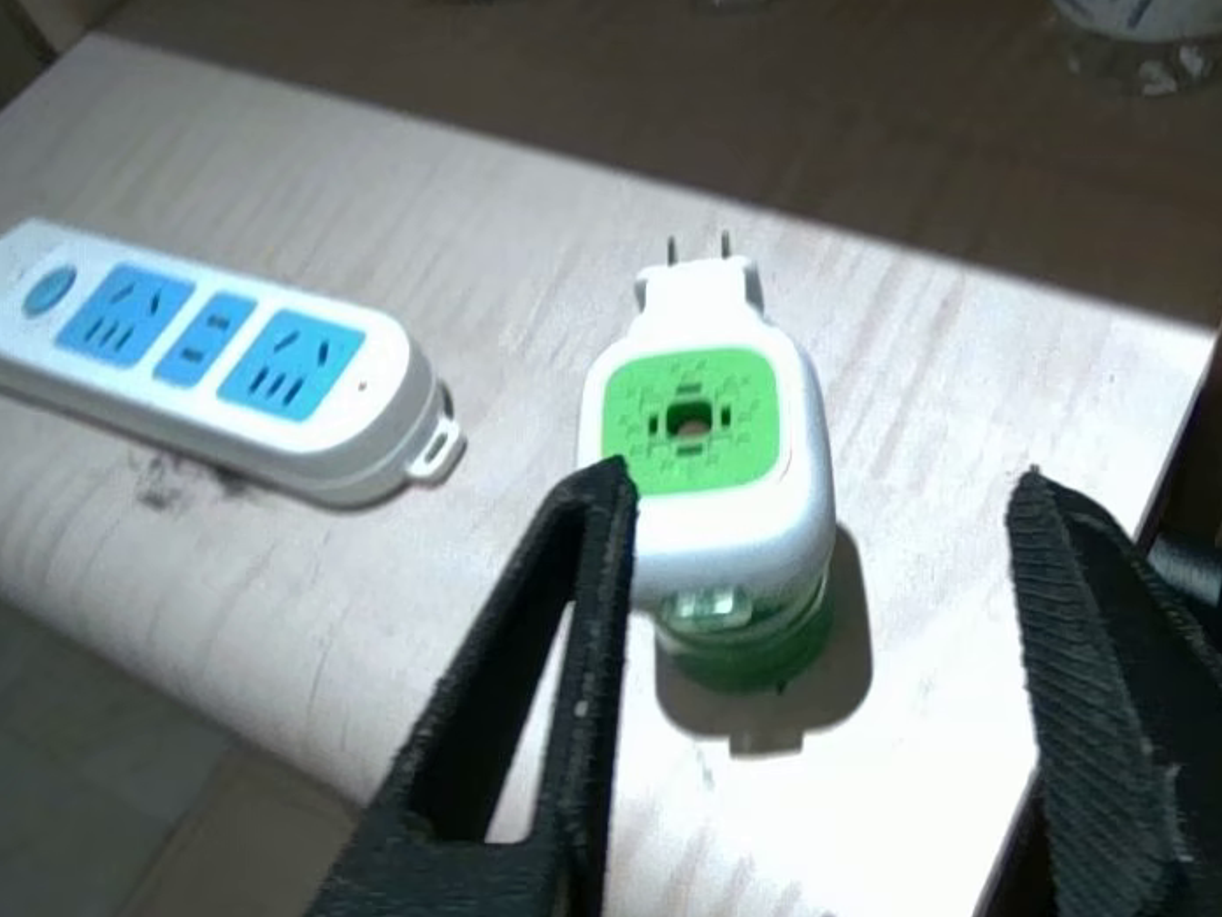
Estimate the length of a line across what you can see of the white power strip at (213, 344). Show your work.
Real size ≈ 5.6 cm
Endpoints: (176, 448), (238, 275)
Apparent size = sqrt((238 - 176)^2 + (448 - 275)^2) = 184 px
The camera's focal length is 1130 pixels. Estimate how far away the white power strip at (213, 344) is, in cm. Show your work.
Distance from the camera = focal length * real size / apparent size = 1130 * 5.6 / 184 = 34.4 cm
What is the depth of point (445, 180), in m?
0.398
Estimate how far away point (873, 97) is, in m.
0.384
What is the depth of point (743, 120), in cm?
38.9
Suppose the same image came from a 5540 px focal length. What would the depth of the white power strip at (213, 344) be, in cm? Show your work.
Distance from the camera = focal length * real size / apparent size = 5540 * 5.6 / 184 = 168.6 cm
